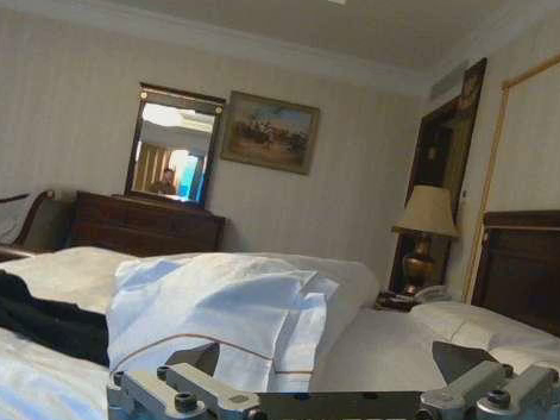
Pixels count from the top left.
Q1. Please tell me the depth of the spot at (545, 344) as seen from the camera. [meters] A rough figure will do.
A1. Roughly 1.61 m

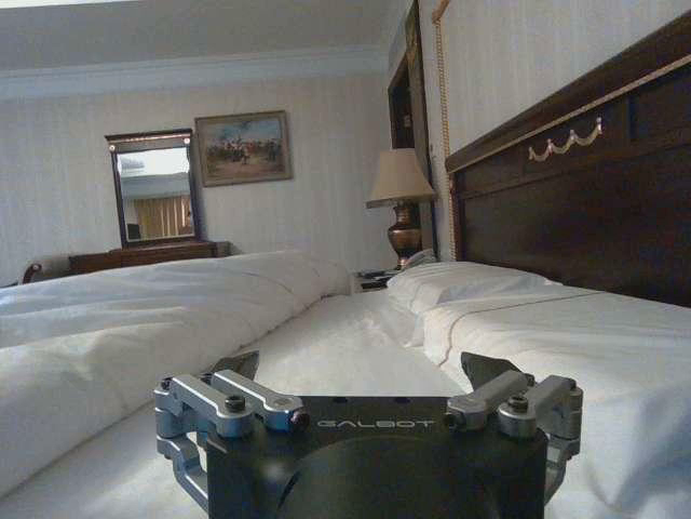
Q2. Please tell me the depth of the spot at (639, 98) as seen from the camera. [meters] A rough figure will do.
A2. Roughly 0.86 m

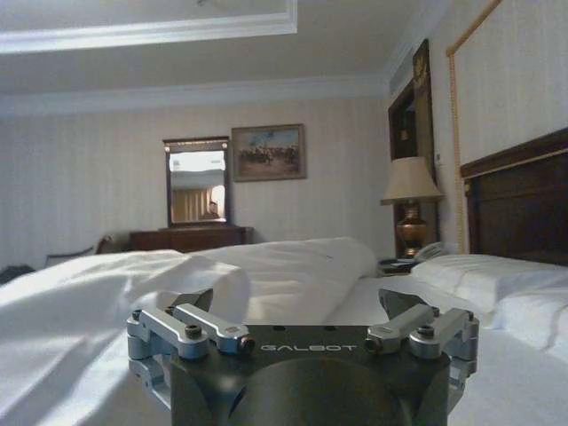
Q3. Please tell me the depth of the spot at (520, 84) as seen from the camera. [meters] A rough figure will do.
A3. Roughly 1.57 m

